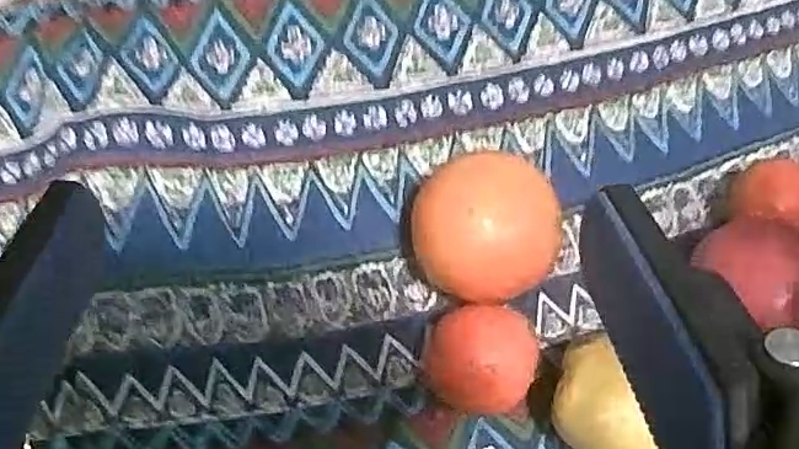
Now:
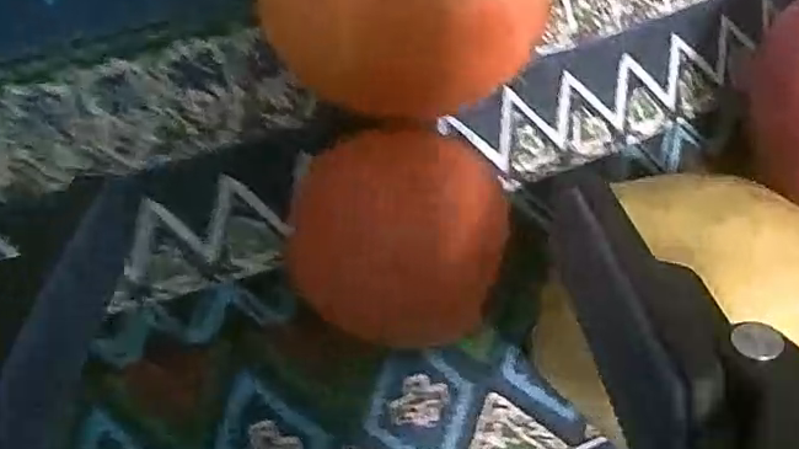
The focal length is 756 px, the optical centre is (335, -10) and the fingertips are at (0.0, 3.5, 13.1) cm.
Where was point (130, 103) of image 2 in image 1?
[336, 294]
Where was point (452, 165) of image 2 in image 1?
[511, 322]
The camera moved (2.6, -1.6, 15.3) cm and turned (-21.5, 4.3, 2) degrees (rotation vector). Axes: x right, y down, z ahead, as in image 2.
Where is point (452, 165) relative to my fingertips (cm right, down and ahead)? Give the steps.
In image 1: (511, 322)
Lens distortion: too large to triangulate
Estimated depth ~ 13.8 cm
Right of the camera = (x - centre x) * depth / focal length = (452 - 335) * 13.8 / 756 = 2.1 cm
Down from the camera = (y - centre y) * depth / focal length = (165 - (-10)) * 13.8 / 756 = 3.2 cm
Offset = (right, down, depth) - fingertips = (2.1, 3.2, 13.8) - (0.0, 3.5, 13.1) = (2.1, -0.3, 0.7) cm
Between the fingers? maybe
